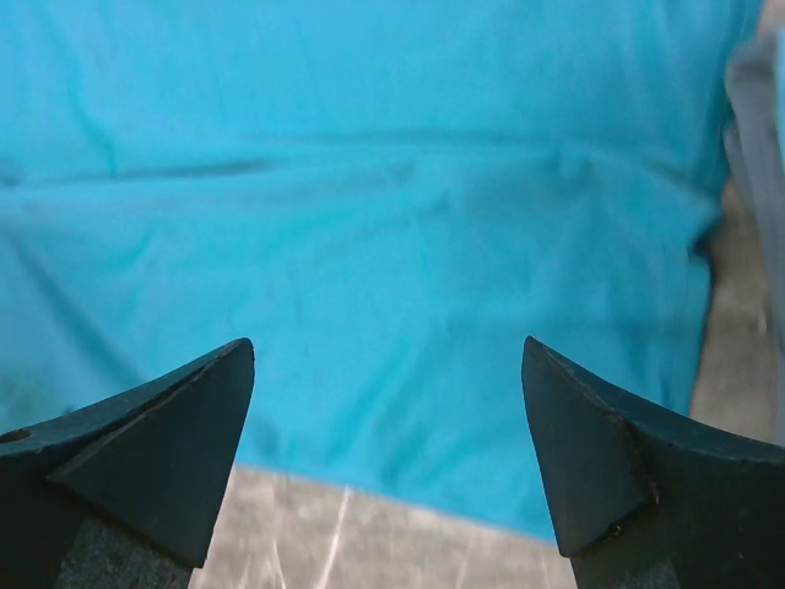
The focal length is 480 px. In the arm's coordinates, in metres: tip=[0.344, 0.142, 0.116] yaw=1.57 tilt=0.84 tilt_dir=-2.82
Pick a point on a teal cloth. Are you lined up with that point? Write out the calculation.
Teal cloth: pixel (385, 190)
Going straight down, the gripper lands at: (461, 309)
Error right in the picture ≈ -0.041 m
Error up in the picture ≈ 0.061 m
Picture right, in the arm's axes = (cos(yaw), sin(yaw)) = (cos(1.57), sin(1.57)) = (0.001, 1.000)
Picture up, in the arm's axes = (-sin(yaw), cos(yaw)) = (-1.000, 0.001)
Move = error right * picture right + error up * picture up = -0.041 * (0.001, 1.000) + 0.061 * (-1.000, 0.001) = (-0.061, -0.041) m
Target = tip + move = (0.344, 0.142) + (-0.061, -0.041) = (0.283, 0.101) m
Length of the move = sqrt((-0.061)^2 + (-0.041)^2) = 0.073 m
Lined up (within 0.02 m)? 0.073 >= 0.02, so no
